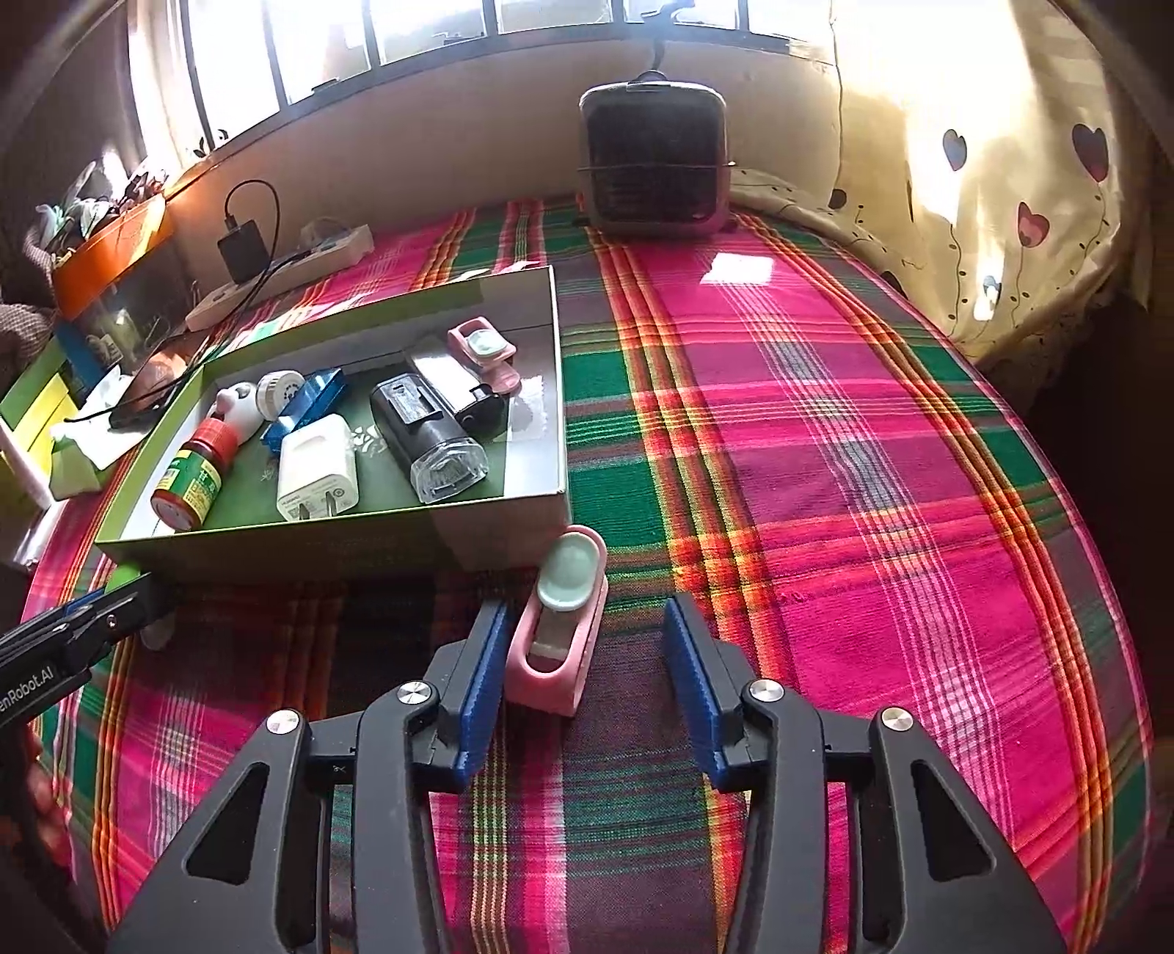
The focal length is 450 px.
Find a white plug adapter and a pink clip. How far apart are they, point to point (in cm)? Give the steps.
White plug adapter: pixel (315, 475), depth ≈ 14.8 cm
Pink clip: pixel (552, 643), depth ≈ 11.3 cm
Offset in the image plane ≈ 10.3 cm
Depth offset = 14.8 − 11.3 = 3.5 cm
Total distance = √(offset in the image plane² + depth offset²) = √(10.3² + 3.5²) = 10.9 cm
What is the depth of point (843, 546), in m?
0.135
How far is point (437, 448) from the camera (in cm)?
14.7
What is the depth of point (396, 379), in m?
0.182
